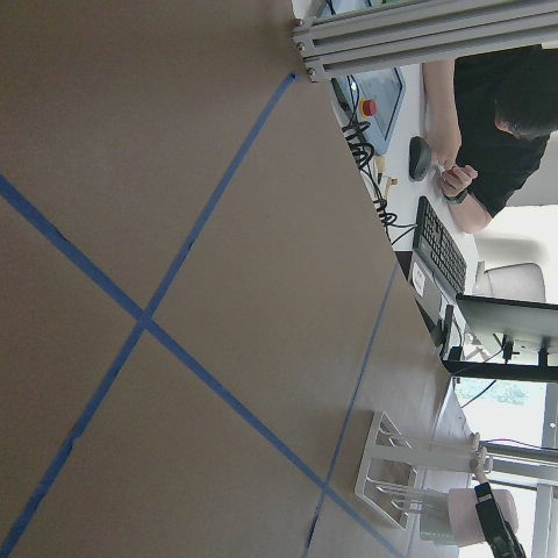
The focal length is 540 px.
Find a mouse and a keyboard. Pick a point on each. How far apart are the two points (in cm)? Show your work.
Mouse: at (419, 163), depth: about 127.0 cm
Keyboard: at (435, 244), depth: about 141.7 cm
Offset in the image plane: about 19.1 cm
Depth offset = 141.7 - 127.0 = 14.7 cm
Distance = sqrt(offset in the image plane^2 + depth offset^2) = sqrt(19.1^2 + 14.7^2) = 24.1 cm
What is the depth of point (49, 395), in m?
0.365
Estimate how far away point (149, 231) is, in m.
0.441
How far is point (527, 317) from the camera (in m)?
1.134
